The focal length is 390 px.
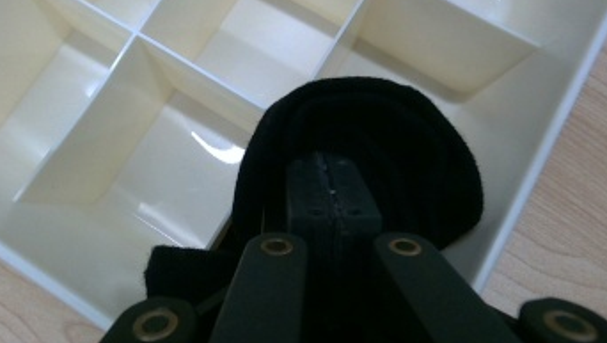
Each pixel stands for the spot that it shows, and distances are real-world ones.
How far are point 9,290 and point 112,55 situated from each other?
109 millimetres

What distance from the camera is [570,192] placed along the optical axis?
0.566ft

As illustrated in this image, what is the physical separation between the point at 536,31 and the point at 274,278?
145mm

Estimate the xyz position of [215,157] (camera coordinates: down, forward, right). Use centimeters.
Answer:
(-0.6, 16.7, -3.9)

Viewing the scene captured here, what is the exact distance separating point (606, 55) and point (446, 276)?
18.2 cm

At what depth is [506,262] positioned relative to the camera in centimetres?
16.6

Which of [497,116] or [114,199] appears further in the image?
[114,199]

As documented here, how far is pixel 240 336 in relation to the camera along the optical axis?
5.1cm

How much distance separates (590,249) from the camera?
16.9 cm

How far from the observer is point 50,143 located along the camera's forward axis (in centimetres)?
16.3

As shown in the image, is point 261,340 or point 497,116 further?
point 497,116

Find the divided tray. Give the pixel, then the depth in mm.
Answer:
[39,61], 164 mm

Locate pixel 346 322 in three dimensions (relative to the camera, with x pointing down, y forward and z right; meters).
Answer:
(0.032, 0.083, 0.009)

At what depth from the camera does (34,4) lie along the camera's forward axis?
0.482 ft

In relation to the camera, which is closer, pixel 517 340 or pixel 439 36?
pixel 517 340

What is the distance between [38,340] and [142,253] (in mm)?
54

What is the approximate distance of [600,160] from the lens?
6.93 inches

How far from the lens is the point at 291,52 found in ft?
0.58

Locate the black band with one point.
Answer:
(432,160)
